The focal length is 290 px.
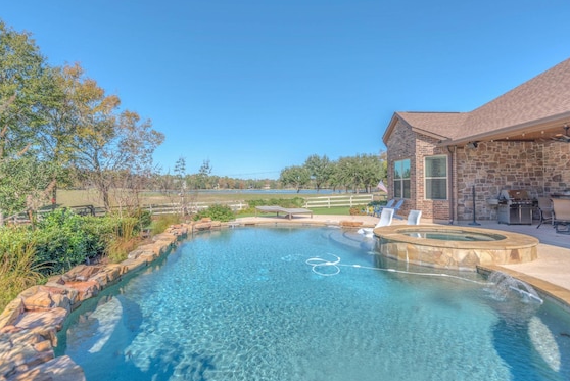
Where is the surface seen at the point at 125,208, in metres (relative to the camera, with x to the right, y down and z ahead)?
(-6.54, 0.74, 11.63)

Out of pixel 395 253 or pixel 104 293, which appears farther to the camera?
pixel 395 253

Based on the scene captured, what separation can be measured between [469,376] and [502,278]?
3.35 metres

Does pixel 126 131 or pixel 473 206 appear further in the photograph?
pixel 126 131

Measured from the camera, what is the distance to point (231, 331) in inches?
160

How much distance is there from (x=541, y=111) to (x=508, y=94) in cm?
511

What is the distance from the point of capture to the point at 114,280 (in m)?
5.96

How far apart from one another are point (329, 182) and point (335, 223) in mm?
35277

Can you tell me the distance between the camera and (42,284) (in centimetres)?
477

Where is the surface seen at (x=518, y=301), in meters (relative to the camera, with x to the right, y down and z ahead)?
(3.76, 1.79, 4.83)

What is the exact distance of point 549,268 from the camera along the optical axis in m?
5.76

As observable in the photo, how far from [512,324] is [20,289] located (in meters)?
7.06

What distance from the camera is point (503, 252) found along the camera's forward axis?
6.29 metres

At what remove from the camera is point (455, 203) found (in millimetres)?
12054

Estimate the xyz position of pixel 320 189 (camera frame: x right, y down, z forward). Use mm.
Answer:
(6358, -255, 52855)

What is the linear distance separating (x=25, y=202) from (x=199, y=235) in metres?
5.72

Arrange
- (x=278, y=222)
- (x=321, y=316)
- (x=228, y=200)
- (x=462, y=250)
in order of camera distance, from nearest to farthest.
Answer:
(x=321, y=316), (x=462, y=250), (x=278, y=222), (x=228, y=200)

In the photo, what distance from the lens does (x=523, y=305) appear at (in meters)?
4.66

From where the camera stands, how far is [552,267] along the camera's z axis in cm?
581

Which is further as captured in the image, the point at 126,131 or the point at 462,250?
the point at 126,131

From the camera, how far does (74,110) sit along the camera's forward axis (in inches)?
654

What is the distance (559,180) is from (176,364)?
14.5m

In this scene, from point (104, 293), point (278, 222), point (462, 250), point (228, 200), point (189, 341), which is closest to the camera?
point (189, 341)
